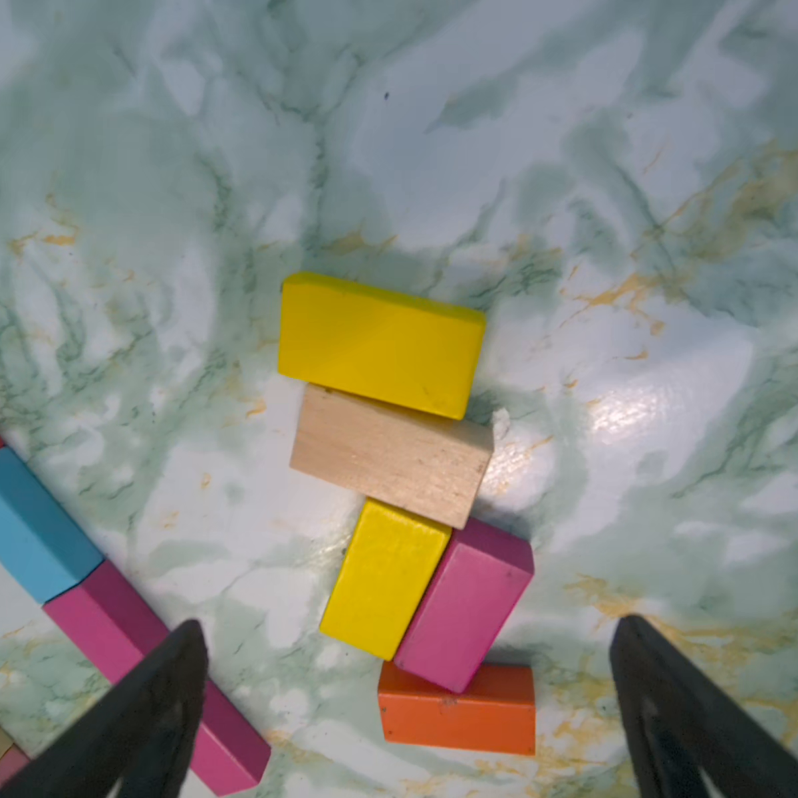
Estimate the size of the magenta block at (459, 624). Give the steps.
True size ≈ 6.1 cm
Opposite edges: (432, 682), (504, 532)
Size in the image = √((504 − 432)² + (682 − 532)²) = 166 px
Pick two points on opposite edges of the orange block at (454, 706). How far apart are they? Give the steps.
True size ≈ 5.9 cm
Opposite edges: (379, 703), (535, 711)
Size in the image = √((535 − 379)² + (711 − 703)²) = 156 px
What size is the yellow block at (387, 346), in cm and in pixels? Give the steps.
True size ≈ 5.7 cm
Opposite edges: (281, 321), (476, 367)
Size in the image = √((476 − 281)² + (367 − 321)²) = 200 px
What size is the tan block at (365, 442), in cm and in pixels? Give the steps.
True size ≈ 5.9 cm
Opposite edges: (299, 420), (481, 481)
Size in the image = √((481 − 299)² + (481 − 420)²) = 192 px
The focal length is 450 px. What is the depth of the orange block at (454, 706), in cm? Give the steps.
Distance = focal length × true size ÷ size in the image = 450 × 5.9 ÷ 156 = 17.0 cm
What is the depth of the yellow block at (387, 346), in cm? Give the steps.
Distance = focal length × true size ÷ size in the image = 450 × 5.7 ÷ 200 = 12.8 cm
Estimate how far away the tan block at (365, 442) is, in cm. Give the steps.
Distance = focal length × true size ÷ size in the image = 450 × 5.9 ÷ 192 = 13.8 cm
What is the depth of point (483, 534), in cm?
15.2
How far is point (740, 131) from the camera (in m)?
0.111
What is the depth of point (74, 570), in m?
0.178
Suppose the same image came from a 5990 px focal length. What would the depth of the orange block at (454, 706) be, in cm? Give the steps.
Distance = focal length × true size ÷ size in the image = 5990 × 5.9 ÷ 156 = 226.5 cm
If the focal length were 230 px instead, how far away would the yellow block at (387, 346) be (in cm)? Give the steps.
Distance = focal length × true size ÷ size in the image = 230 × 5.7 ÷ 200 = 6.6 cm
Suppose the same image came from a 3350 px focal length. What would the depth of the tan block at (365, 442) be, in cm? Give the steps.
Distance = focal length × true size ÷ size in the image = 3350 × 5.9 ÷ 192 = 102.9 cm
